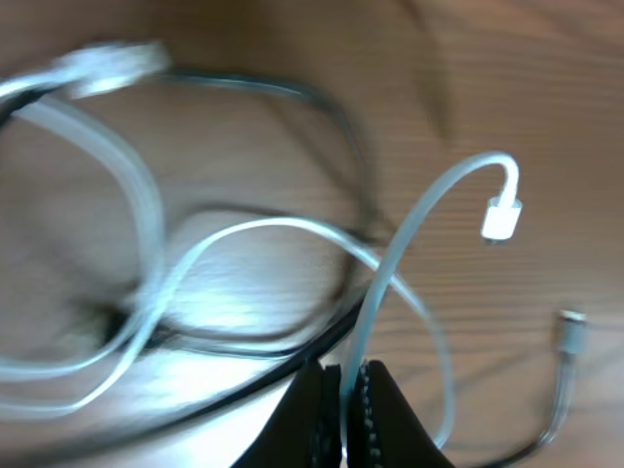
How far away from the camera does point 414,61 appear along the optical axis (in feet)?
0.612

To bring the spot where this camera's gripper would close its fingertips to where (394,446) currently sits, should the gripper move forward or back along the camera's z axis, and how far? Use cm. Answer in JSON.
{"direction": "back", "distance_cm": 3.6}

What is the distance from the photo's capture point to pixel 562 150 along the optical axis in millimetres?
221

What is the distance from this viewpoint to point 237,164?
180 mm

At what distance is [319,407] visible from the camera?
0.073 m

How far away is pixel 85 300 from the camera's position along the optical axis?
181 millimetres

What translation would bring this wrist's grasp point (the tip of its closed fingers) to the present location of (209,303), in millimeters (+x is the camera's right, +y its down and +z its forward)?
(-52, -2, 100)

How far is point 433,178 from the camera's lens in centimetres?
20.6

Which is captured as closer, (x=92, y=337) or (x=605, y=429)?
(x=92, y=337)

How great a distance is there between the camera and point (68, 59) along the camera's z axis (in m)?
0.155

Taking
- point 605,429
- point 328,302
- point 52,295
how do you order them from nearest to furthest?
point 52,295, point 328,302, point 605,429

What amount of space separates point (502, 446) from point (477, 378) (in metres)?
0.067

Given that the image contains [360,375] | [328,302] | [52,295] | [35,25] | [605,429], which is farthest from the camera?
[605,429]

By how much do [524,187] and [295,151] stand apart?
12.8cm

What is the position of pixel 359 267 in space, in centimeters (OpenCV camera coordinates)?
(2.4, 1.6, 20.9)

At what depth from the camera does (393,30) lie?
0.180m

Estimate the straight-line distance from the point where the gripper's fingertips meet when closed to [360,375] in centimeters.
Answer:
1.3

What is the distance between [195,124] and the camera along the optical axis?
0.564 feet

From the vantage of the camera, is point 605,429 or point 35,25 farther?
point 605,429

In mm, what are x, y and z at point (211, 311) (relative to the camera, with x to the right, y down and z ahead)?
(-45, 35, 196)

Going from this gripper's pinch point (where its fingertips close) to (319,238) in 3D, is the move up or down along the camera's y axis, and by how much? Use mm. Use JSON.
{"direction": "up", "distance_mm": 32}

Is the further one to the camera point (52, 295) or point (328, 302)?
point (328, 302)

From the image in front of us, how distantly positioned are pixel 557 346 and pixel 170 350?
23.5cm

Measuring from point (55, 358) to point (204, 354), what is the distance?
6.0cm

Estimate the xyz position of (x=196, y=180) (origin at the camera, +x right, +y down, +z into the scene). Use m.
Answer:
(-0.047, -0.022, 0.178)

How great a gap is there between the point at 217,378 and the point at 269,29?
15.8cm

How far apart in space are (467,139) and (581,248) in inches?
4.43
